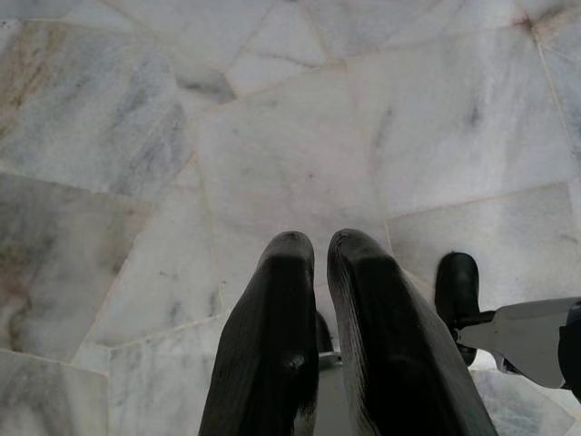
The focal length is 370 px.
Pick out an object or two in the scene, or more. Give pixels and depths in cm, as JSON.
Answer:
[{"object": "marble floor", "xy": [273, 137], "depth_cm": 71.4}]

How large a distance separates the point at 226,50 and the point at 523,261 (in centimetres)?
70.0

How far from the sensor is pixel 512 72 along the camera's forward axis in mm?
714

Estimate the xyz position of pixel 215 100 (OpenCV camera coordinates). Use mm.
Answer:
(-156, -235, 727)

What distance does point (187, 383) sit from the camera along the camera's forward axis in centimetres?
67.4

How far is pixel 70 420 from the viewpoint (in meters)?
0.676

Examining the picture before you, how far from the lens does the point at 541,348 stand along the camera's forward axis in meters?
0.397

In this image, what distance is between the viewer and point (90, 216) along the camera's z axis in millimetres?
710

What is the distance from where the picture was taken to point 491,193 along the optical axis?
27.28 inches

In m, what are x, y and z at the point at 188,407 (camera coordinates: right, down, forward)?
(-0.194, 0.342, 0.671)

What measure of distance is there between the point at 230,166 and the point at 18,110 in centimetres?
45.4

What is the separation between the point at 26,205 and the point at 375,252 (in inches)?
33.00

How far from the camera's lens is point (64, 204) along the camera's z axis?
71.5 cm

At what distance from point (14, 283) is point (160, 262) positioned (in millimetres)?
286

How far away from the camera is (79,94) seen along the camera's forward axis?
74.2 centimetres
